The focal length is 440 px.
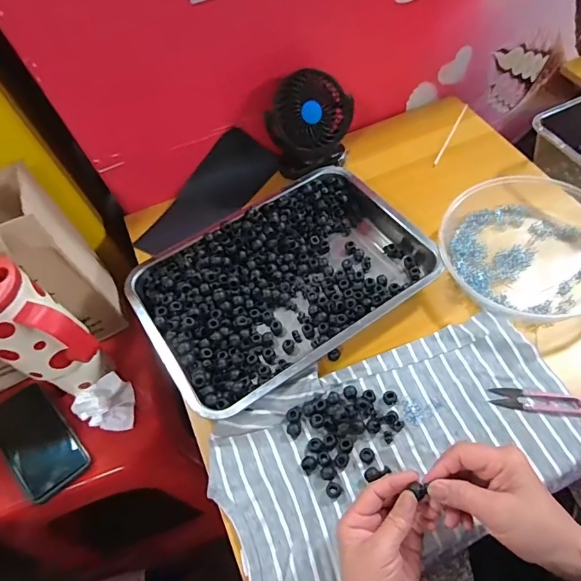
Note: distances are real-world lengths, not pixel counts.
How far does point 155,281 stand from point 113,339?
0.14 m

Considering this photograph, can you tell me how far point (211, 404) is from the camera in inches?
18.96

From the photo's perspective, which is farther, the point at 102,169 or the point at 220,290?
the point at 102,169

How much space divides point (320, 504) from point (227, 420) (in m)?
0.13

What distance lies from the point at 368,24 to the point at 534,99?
0.45 metres

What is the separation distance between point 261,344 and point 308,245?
158mm

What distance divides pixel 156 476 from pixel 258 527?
26.2 centimetres

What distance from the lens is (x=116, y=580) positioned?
0.71 metres

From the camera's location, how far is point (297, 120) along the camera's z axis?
0.66m

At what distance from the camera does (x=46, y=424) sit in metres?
0.73

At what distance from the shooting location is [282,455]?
0.46 metres

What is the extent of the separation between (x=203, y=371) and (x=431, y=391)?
25.8 centimetres

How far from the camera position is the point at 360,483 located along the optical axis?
0.43 metres

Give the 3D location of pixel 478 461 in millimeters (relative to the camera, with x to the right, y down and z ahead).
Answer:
(157, 143, 341)

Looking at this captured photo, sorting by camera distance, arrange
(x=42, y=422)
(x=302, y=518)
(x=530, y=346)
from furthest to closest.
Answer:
(x=42, y=422), (x=530, y=346), (x=302, y=518)

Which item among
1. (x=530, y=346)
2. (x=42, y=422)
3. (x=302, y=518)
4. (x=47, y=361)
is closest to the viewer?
(x=302, y=518)

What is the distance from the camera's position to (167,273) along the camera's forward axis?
596 millimetres

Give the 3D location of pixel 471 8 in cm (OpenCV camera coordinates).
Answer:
(28.2, -43.2, 69.2)

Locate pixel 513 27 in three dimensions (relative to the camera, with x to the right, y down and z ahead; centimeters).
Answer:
(38.2, -44.5, 75.0)

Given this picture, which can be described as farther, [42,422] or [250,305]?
[42,422]

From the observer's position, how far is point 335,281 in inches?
22.60

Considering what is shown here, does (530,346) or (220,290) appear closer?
(530,346)

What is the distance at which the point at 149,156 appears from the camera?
68.9cm
